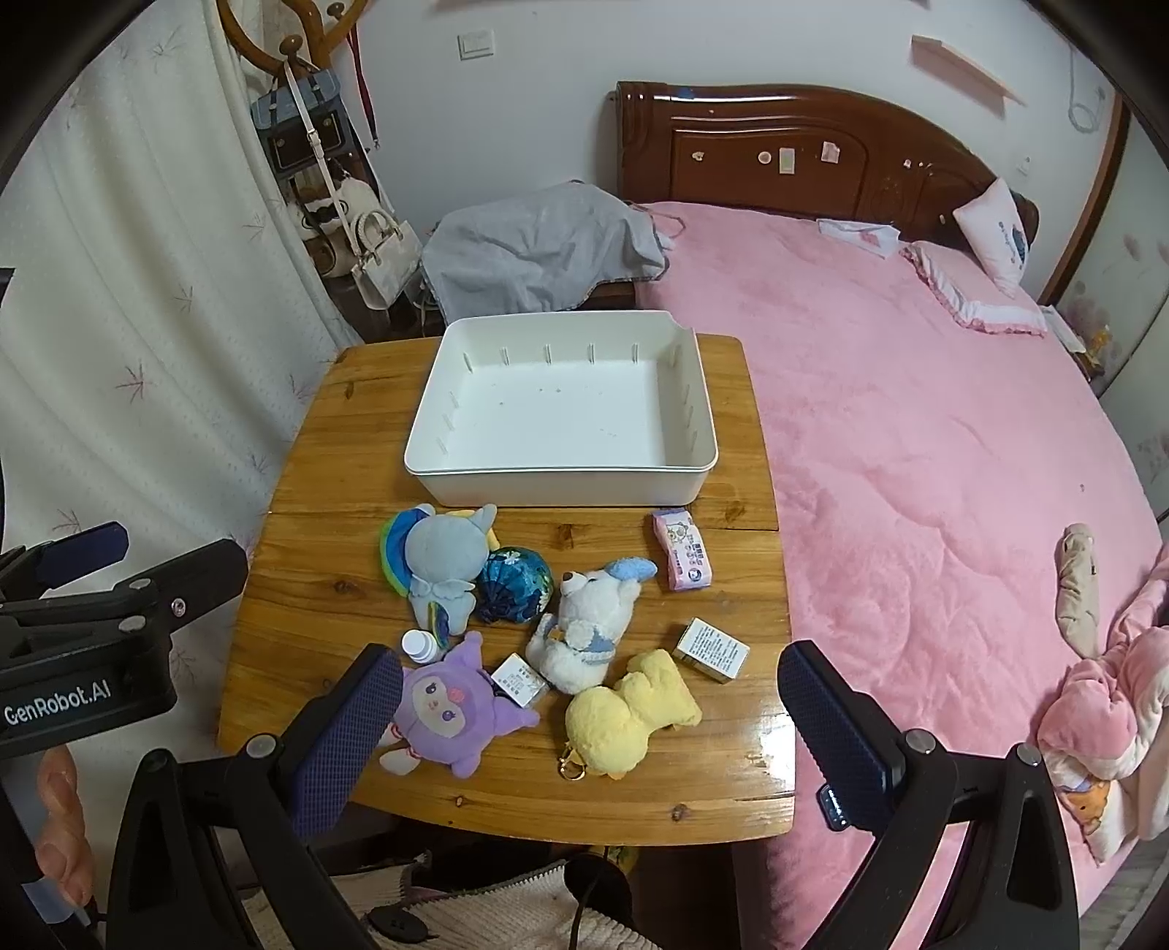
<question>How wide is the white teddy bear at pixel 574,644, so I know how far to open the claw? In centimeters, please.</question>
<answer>6 cm</answer>
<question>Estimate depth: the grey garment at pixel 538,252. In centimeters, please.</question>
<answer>87 cm</answer>
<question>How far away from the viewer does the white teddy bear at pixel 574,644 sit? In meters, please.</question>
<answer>0.35 m</answer>
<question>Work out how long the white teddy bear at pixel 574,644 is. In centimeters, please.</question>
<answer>12 cm</answer>
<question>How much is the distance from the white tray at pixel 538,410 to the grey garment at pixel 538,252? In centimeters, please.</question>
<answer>55 cm</answer>
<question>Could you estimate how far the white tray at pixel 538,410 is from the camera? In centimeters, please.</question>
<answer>55 cm</answer>
